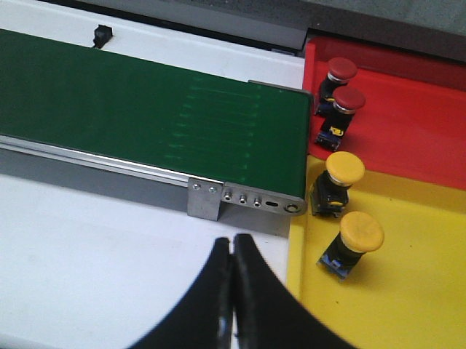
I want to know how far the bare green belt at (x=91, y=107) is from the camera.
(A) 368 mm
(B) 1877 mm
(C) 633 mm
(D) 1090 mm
(A)
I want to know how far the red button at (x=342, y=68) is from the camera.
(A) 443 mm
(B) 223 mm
(A)
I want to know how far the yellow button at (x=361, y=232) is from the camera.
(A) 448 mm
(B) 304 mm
(B)
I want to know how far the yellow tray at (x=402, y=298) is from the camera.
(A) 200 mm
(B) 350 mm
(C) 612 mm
(B)
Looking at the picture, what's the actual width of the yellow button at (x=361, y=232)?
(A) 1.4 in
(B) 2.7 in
(A)
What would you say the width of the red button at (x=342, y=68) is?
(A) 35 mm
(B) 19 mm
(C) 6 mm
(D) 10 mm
(A)
